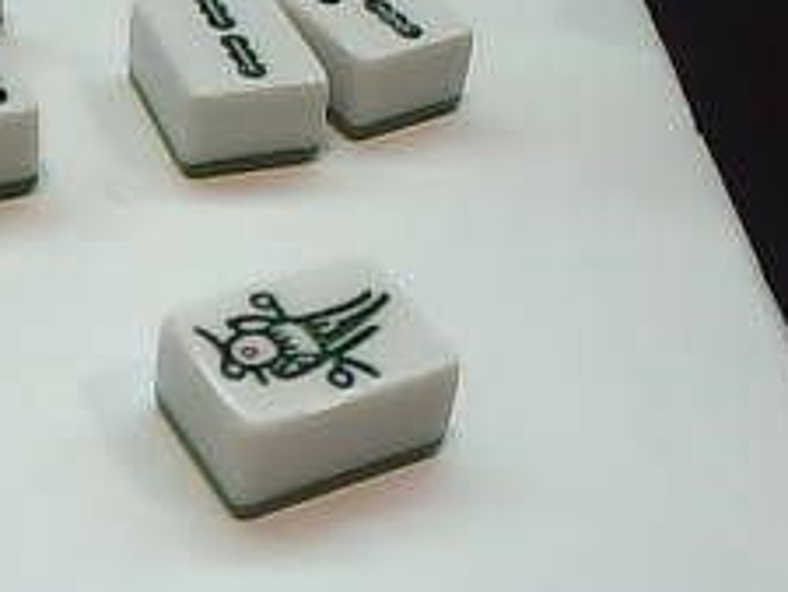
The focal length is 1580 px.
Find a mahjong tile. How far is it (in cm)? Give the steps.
Location: (306, 383)
Edges: (173, 428), (442, 338)
Size in the image = √((442 - 173)² + (428 - 338)²) = 284 px
Physical size ≈ 4.9 cm
Distance from the camera = focal length · physical size / size in the image = 1580 · 4.9 / 284 = 27.3 cm
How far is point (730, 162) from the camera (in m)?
0.358
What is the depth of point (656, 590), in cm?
26.3
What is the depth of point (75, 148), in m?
0.349
